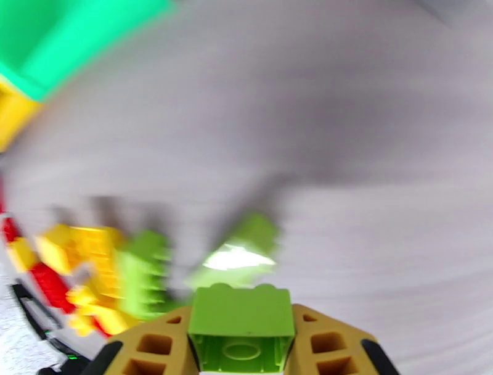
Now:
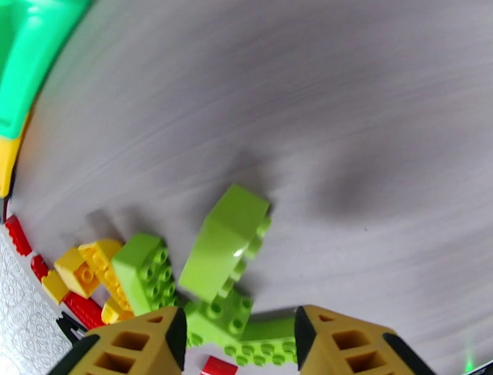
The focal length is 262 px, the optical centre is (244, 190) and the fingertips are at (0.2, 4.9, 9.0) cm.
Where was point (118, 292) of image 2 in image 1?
[104, 278]
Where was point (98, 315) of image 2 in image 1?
[62, 292]
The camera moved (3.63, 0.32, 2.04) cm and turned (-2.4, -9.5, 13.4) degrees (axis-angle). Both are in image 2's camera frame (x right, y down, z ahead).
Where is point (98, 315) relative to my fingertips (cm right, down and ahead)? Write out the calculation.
Same point in image 1: (62, 292)
Lens distortion: too large to triangulate
Depth by eye ≈ 25.1 cm
Right of the camera ≈ -18.1 cm
Down from the camera ≈ 15.4 cm
Offset = (right, down, depth) - fingertips = (-18.1, 15.4, 25.1) - (0.2, 4.9, 9.0) = (-18.3, 10.5, 16.1) cm
Between the fingers? no
